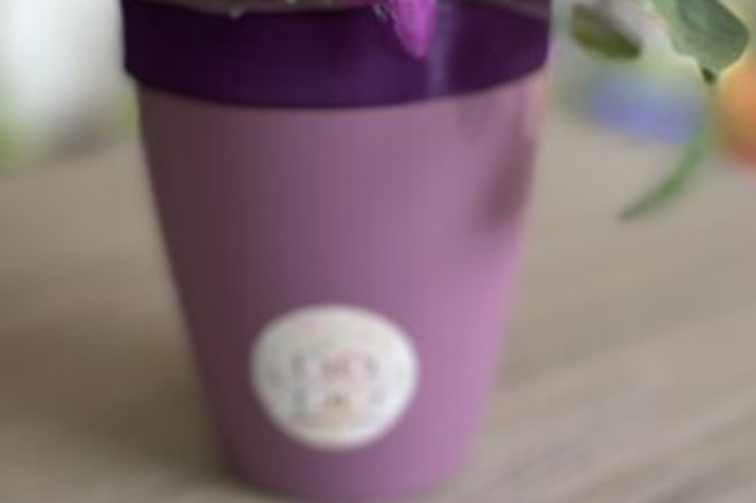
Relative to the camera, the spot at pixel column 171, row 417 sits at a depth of 31.5 in.
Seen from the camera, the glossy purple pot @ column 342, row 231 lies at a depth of 27.7 in.
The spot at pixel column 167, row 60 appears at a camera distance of 27.6 in.
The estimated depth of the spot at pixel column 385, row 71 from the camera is 27.2 in.
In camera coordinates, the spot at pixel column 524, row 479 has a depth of 29.9 in.
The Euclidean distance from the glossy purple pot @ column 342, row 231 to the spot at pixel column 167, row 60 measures 2.6 in.
